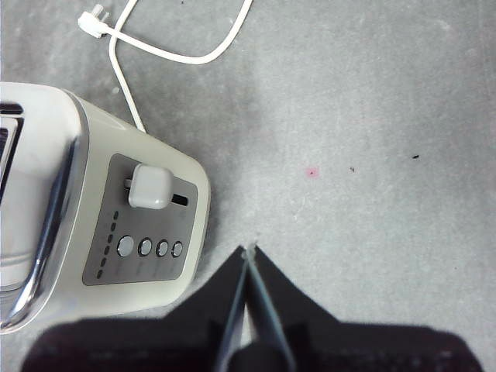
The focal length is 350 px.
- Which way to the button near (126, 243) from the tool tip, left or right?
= left
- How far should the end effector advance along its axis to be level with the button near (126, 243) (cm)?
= 9
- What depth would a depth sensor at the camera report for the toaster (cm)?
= 22
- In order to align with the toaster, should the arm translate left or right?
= left
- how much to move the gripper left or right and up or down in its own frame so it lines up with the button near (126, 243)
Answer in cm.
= 9 to the left, 5 down
